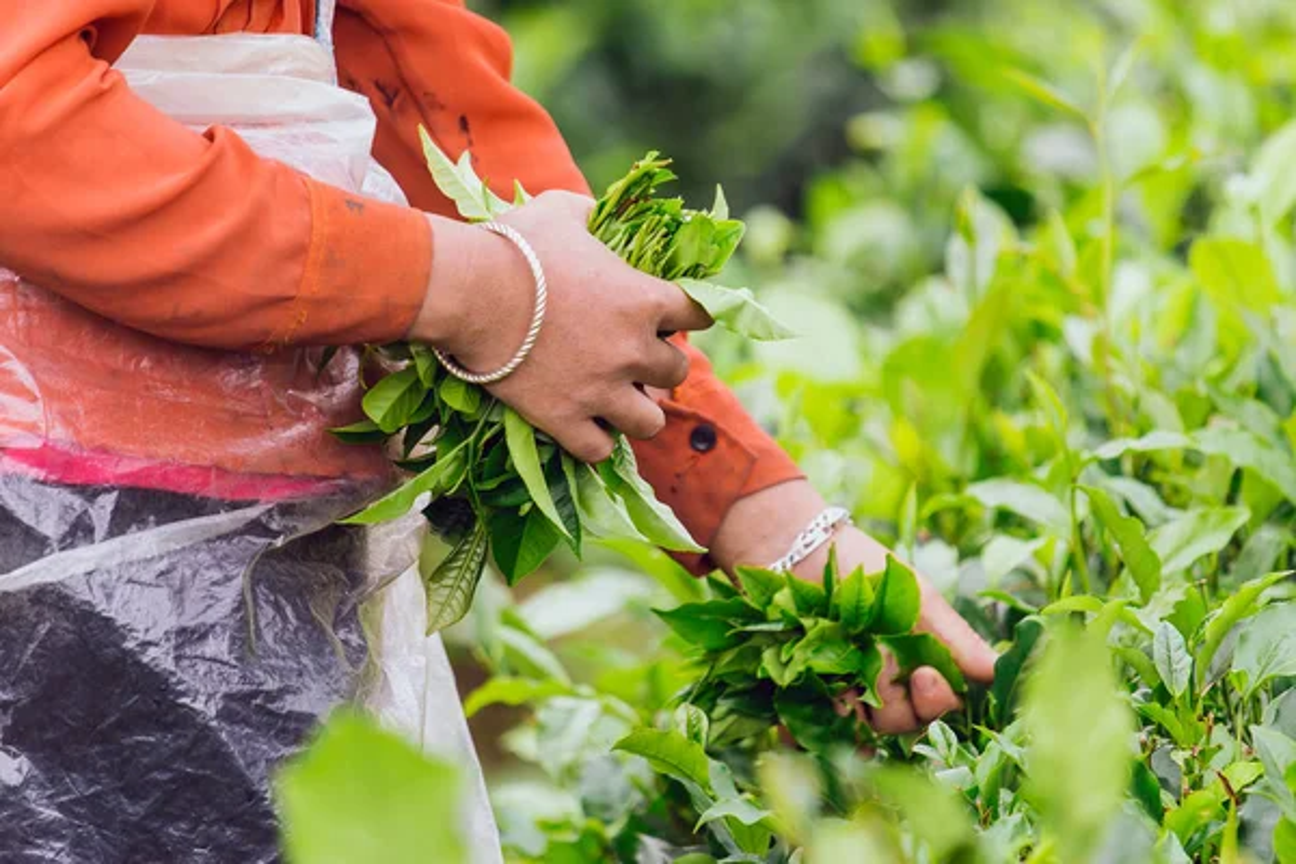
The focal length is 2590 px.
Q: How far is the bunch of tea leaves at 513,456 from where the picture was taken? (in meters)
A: ~1.329 meters
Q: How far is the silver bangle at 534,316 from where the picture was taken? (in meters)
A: ~1.299 meters
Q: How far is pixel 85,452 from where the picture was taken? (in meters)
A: ~1.289 meters
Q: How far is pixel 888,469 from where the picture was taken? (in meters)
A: ~1.822 meters
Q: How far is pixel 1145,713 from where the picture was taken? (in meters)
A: ~1.333 meters
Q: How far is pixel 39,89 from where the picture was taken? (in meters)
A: ~1.201 meters
